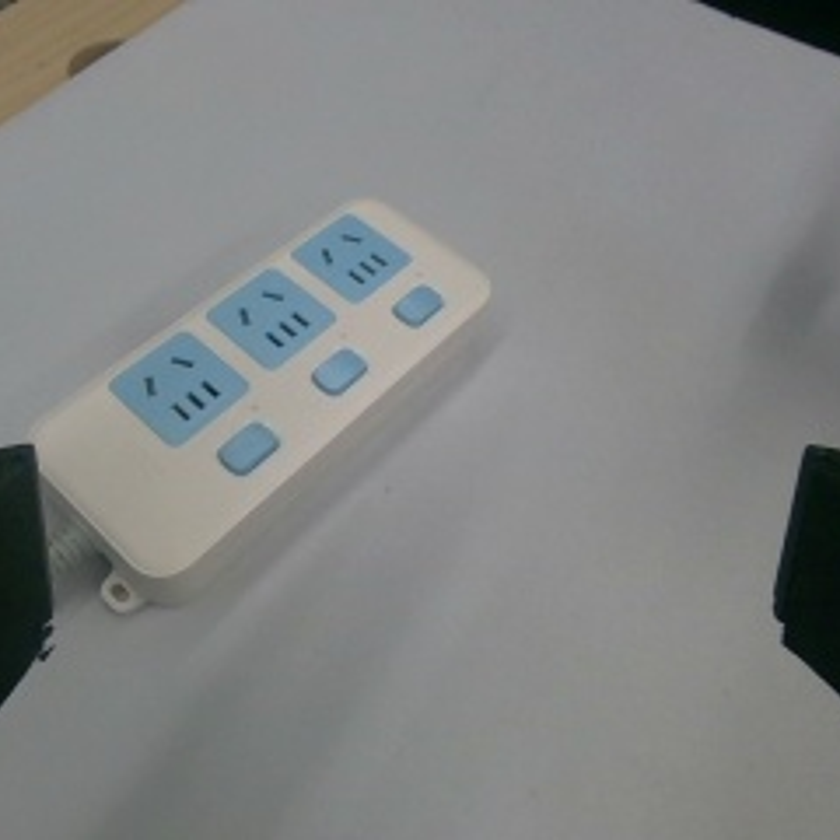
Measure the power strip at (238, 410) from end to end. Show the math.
True size ≈ 16.7 cm
Edges: (76, 539), (444, 249)
Apparent size = sqrt((444 - 76)^2 + (539 - 249)^2) = 469 px
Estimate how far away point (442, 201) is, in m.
0.344
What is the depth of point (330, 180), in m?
0.345
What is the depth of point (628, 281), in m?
0.329
